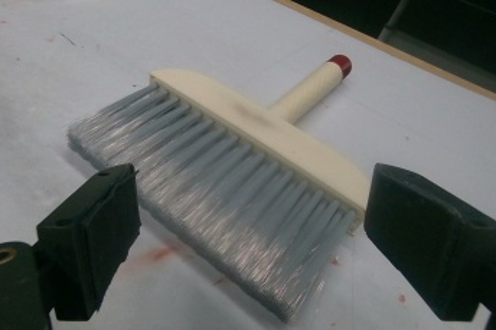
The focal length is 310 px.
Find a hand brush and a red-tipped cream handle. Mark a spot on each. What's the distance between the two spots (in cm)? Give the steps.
Hand brush: at (255, 193), depth ≈ 16.3 cm
Red-tipped cream handle: at (300, 98), depth ≈ 23.4 cm
Gap in the image plane ≈ 7.7 cm
Depth gap = 23.4 - 16.3 = 7.1 cm
Distance = sqrt(gap in the image plane^2 + depth gap^2) = sqrt(7.7^2 + 7.1^2) = 10.5 cm
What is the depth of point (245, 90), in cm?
25.9
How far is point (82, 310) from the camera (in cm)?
6.8
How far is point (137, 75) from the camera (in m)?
0.241
